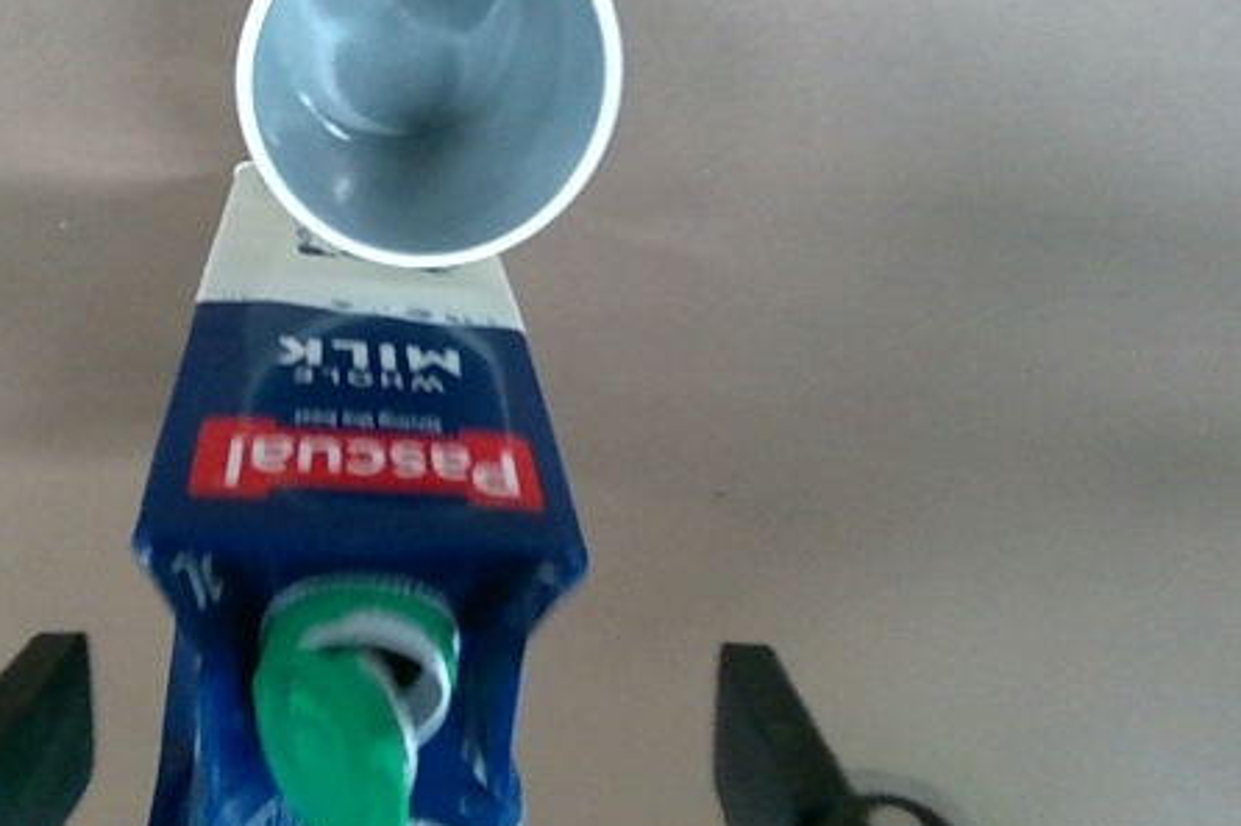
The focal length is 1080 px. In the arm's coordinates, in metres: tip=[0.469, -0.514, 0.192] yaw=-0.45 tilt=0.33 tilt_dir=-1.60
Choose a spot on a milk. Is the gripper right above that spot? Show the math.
Milk: pixel (351, 593)
Where the gripper would land: (405, 703)
Error right in the image ≈ -0.008 m
Error up in the image ≈ 0.023 m
Image right, in the arm's axes = (cos(yaw), sin(yaw)) = (cos(-0.45), sin(-0.45)) = (0.900, -0.435)
Image up, in the arm's axes = (-sin(yaw), cos(yaw)) = (0.435, 0.900)
Move = error right · image right + error up · image up = -0.008 · (0.900, -0.435) + 0.023 · (0.435, 0.900) = (0.003, 0.024) m
Goal = tip + move = (0.469, -0.514) + (0.003, 0.024) = (0.472, -0.490) m
Length of the move = √(0.003² + 0.024²) = 0.024 m
Lined up (within 0.02 m)? 0.024 ≥ 0.02, so no
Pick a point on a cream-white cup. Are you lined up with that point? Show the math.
Cream-white cup: pixel (429, 68)
Where the gripper would land: (405, 703)
Error right in the image ≈ 0.026 m
Error up in the image ≈ 0.061 m
Image right, in the arm's axes = (cos(yaw), sin(yaw)) = (cos(-0.45), sin(-0.45)) = (0.900, -0.435)
Image up, in the arm's axes = (-sin(yaw), cos(yaw)) = (0.435, 0.900)
Move = error right · image right + error up · image up = 0.026 · (0.900, -0.435) + 0.061 · (0.435, 0.900) = (0.050, 0.044) m
Goal = tip + move = (0.469, -0.514) + (0.050, 0.044) = (0.519, -0.470) m
Length of the move = √(0.050² + 0.044²) = 0.067 m
Lined up (within 0.02 m)? 0.067 ≥ 0.02, so no
